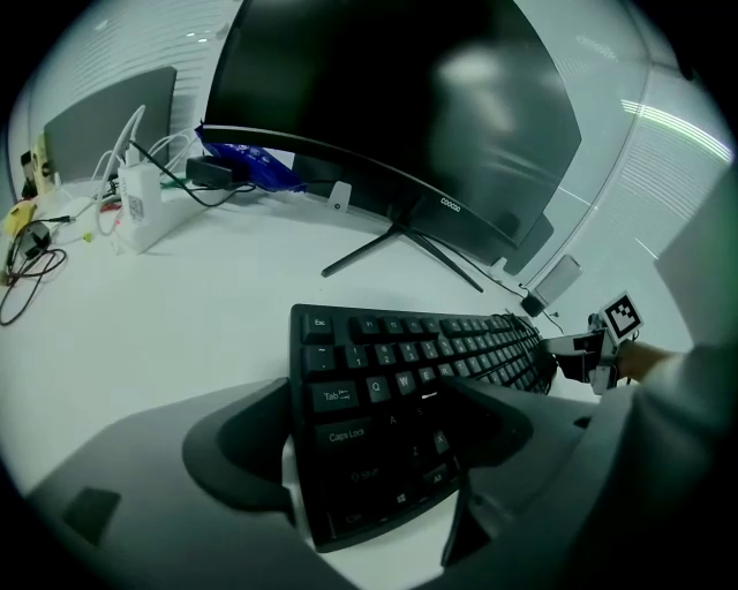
What's the camera's distance to the spot at <263, 372>? Reply in plain English.
The camera is 106 millimeters from the spot at <263, 372>.
How far away from the viewer does the spot at <330, 435> sit? Reply in plain English.
The spot at <330, 435> sits about 73 millimeters away.
Tell me how much more distant the spot at <285, 180> is than the spot at <469, 163>. Reply in plain English.
42 millimeters, approximately.
What's the z-distance of the spot at <313, 216> from the camera? Reply in plain English.
Maybe 280 millimeters.
